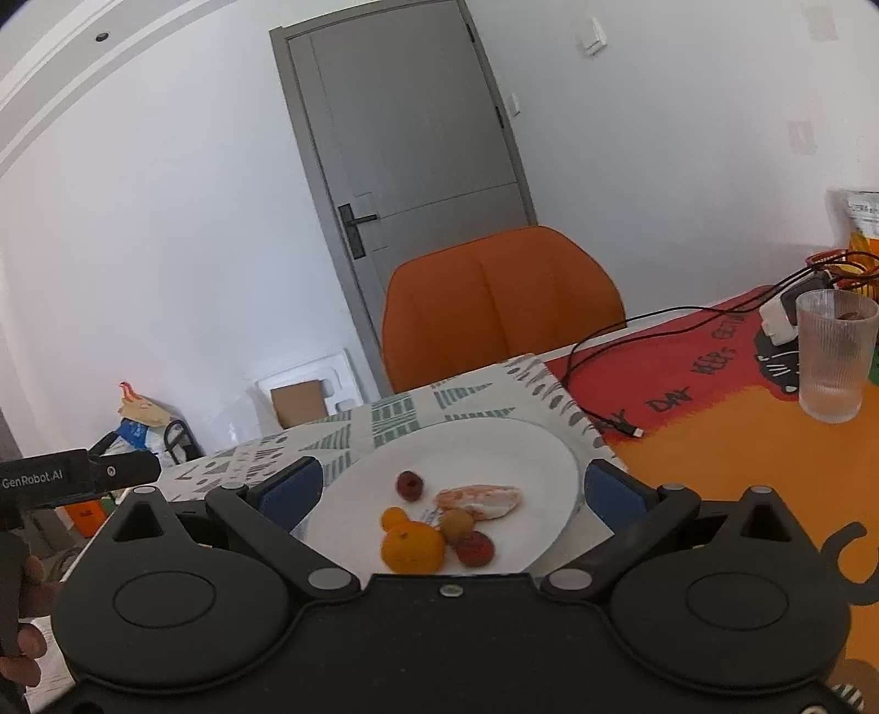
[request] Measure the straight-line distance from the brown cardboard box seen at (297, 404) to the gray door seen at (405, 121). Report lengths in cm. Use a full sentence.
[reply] The segment joining the brown cardboard box seen at (297, 404) and the gray door seen at (405, 121) has a length of 129.5 cm.
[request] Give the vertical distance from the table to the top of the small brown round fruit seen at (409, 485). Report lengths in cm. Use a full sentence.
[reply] Measured up from the table, the highest point of the small brown round fruit seen at (409, 485) is at 2.9 cm.
